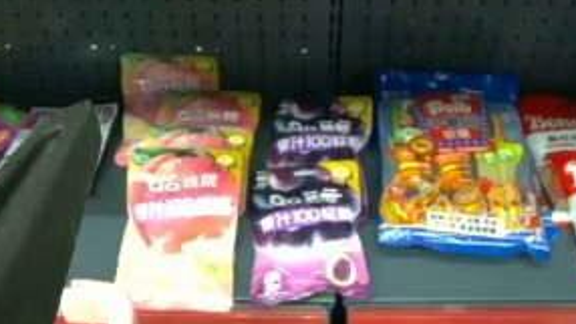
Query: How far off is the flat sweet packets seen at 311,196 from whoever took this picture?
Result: approx. 658 mm
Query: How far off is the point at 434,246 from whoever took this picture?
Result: approx. 613 mm
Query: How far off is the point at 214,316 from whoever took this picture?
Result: approx. 591 mm
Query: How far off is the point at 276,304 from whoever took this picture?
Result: approx. 590 mm
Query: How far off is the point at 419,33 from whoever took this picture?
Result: approx. 714 mm
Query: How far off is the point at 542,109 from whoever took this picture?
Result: approx. 744 mm
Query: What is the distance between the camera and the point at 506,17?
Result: approx. 698 mm
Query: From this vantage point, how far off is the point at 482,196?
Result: approx. 633 mm
